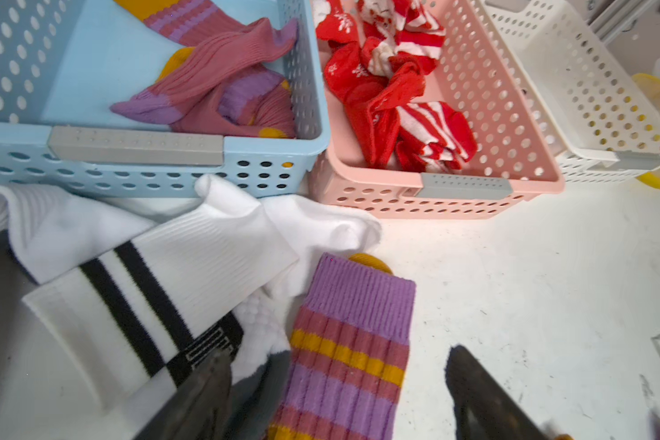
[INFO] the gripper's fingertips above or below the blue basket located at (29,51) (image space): below
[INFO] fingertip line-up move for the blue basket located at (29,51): 22.1 centimetres to the left, then 7.2 centimetres up
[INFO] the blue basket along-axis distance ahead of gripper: 17.5 centimetres
